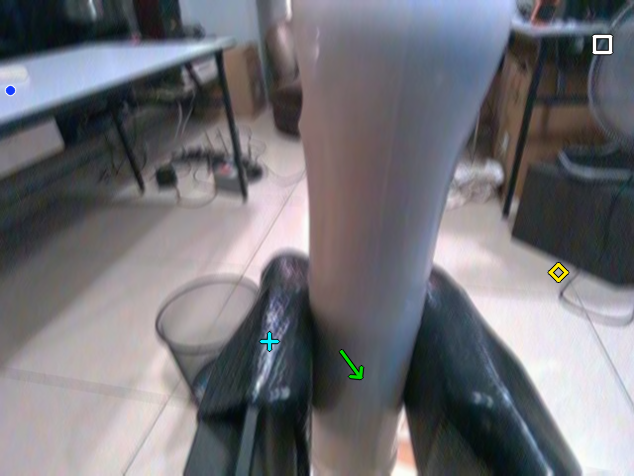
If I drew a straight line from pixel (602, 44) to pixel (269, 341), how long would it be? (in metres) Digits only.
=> 1.310
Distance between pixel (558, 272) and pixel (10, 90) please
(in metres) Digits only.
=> 1.575
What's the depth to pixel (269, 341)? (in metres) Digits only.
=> 0.061
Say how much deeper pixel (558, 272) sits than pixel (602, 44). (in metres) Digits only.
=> 0.244
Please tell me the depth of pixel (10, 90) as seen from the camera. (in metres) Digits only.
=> 0.933
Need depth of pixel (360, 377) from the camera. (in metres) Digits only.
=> 0.071
